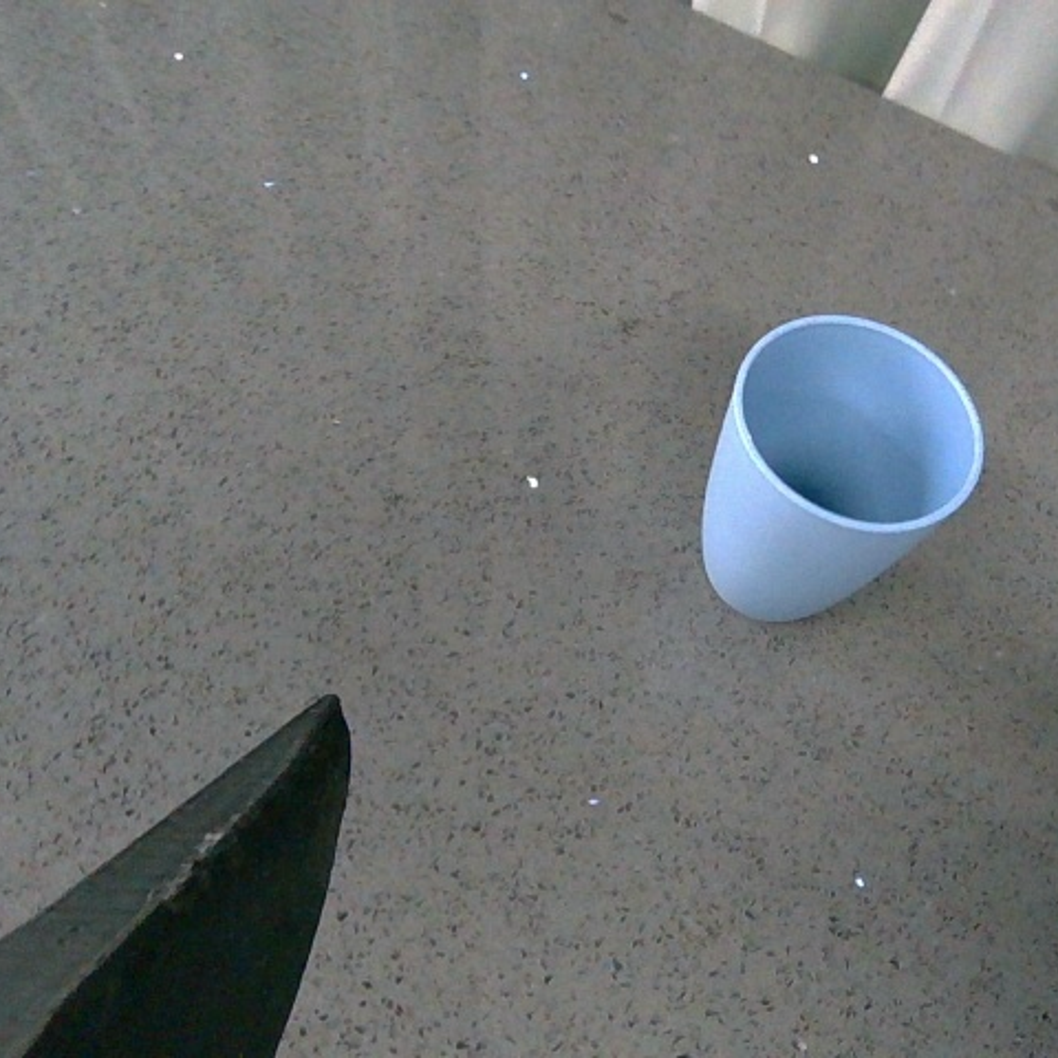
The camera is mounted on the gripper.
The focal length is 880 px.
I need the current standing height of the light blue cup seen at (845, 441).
11 centimeters

